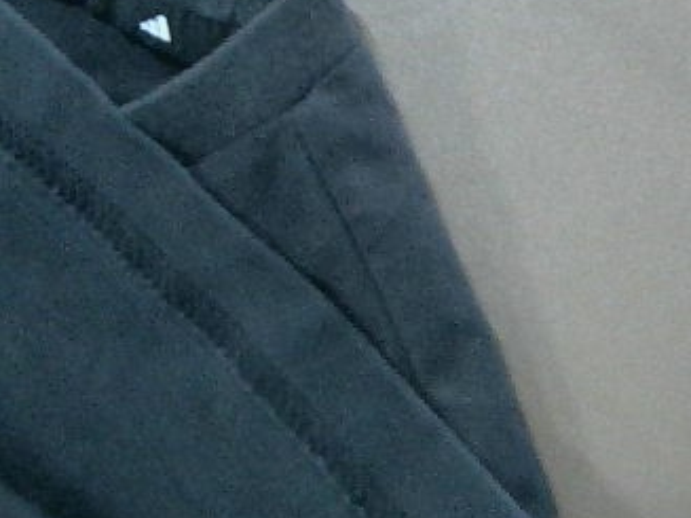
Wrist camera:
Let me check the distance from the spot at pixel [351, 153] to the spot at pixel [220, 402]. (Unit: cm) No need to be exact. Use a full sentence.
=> The estimated distance from the spot at pixel [220, 402] to the spot at pixel [351, 153] is 5 cm.
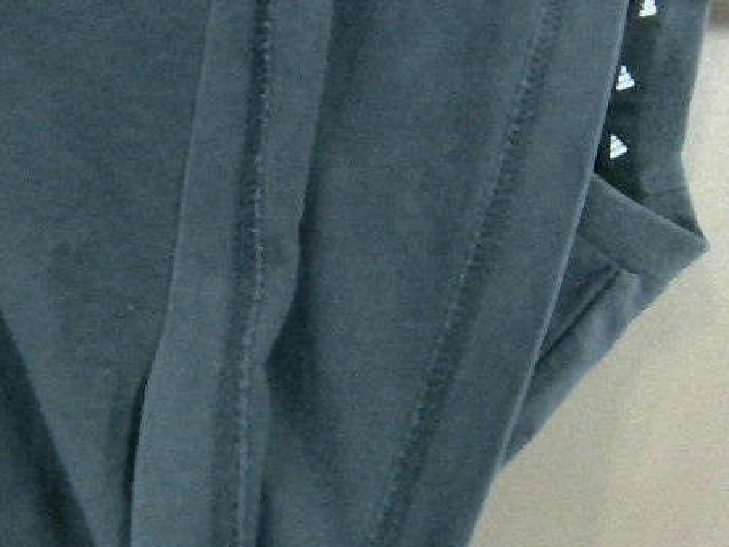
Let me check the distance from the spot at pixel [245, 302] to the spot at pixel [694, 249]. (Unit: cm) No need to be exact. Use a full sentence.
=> The estimated distance from the spot at pixel [694, 249] to the spot at pixel [245, 302] is 12 cm.
